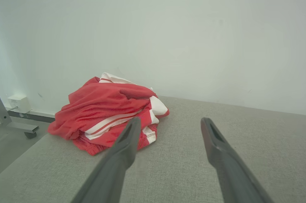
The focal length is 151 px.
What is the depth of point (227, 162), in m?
0.07
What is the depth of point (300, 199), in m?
0.22
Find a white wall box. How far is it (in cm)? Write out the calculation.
Position in the image: (18, 103)
Endpoints: (15, 94), (24, 113)
Apparent span = sqrt((24 - 15)**2 + (113 - 94)**2) = 21 px
Real span ~ 11.1 cm
Distance = focal length * real span / apparent span = 151 * 11.1 / 21 = 79.8 cm
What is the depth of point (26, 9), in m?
0.58
